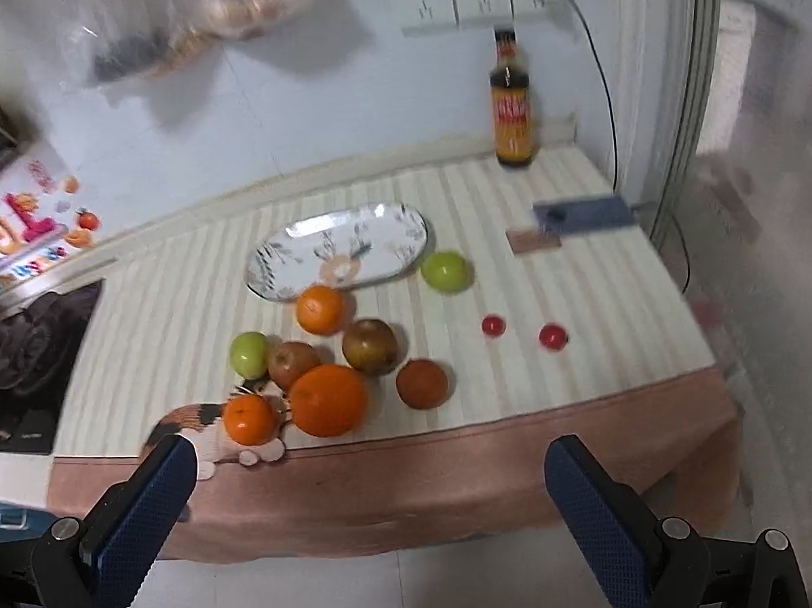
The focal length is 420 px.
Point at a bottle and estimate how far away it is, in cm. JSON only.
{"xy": [510, 82], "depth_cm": 53.9}
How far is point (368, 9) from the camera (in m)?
0.494
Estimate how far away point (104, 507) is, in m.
0.073
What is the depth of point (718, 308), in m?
0.481
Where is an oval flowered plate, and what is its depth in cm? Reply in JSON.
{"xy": [363, 245], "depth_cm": 62.9}
